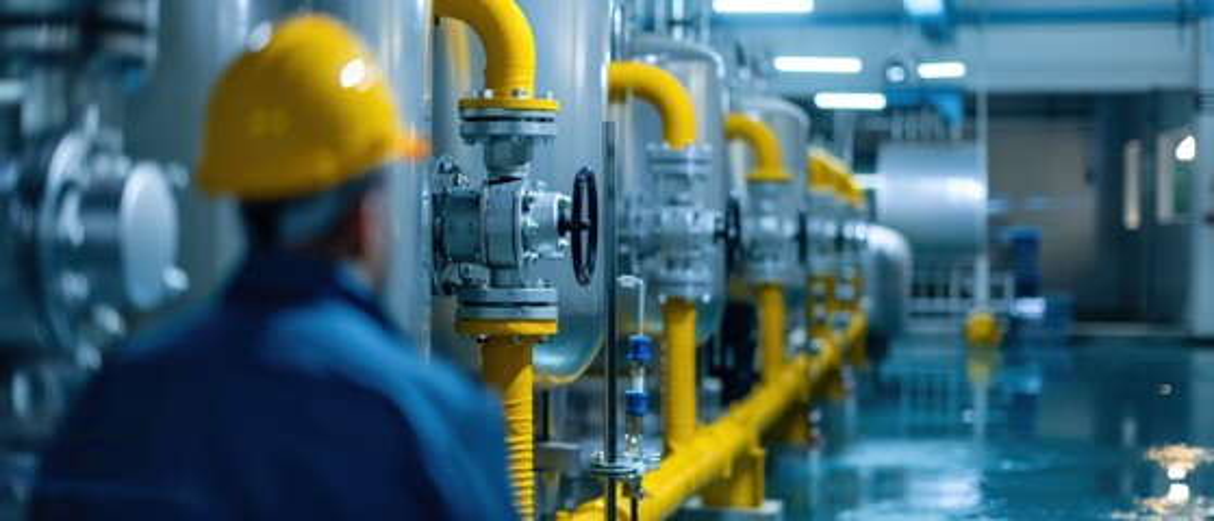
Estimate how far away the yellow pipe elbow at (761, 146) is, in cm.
729.7
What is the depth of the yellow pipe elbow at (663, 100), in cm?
516.8
